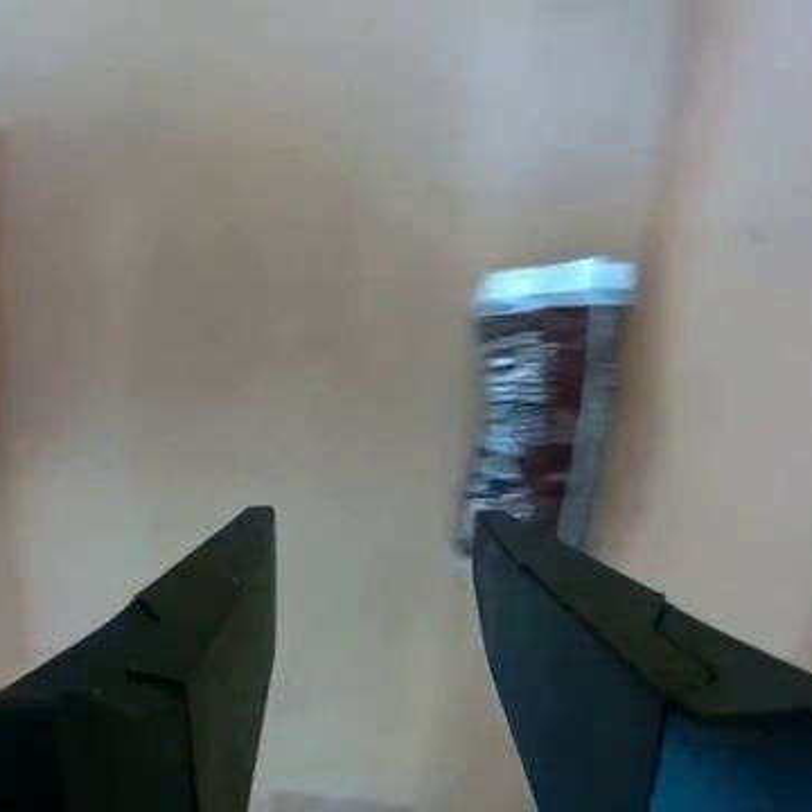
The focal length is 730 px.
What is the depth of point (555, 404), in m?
0.152
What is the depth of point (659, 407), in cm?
16.3
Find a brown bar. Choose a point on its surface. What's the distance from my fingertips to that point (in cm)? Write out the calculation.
Where the fingertips would meet: at (378, 540), depth ≈ 11.0 cm
Brown bar: at (535, 402), depth ≈ 15.3 cm
Ahead = object depth - fingertip depth = 15.3 - 11.0 = 4.3 cm
Right of the fingertips ≈ 3.7 cm
Down from the fingertips ≈ -2.1 cm
Total distance = sqrt(ahead^2 + right^2 + down^2) = sqrt(4.3^2 + 3.7^2 + (-2.1)^2) = 6.0 cm
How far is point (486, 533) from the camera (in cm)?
10.0
